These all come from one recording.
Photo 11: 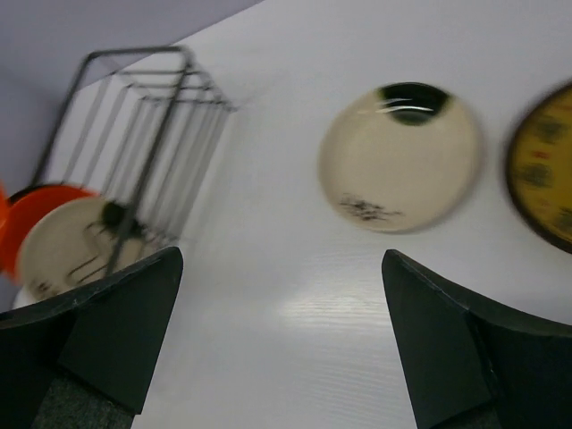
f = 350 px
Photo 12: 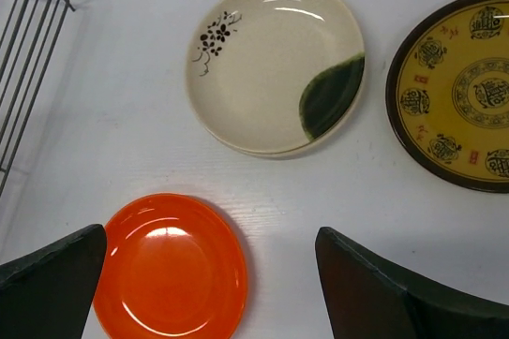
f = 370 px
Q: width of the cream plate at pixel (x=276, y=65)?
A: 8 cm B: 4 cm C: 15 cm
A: C
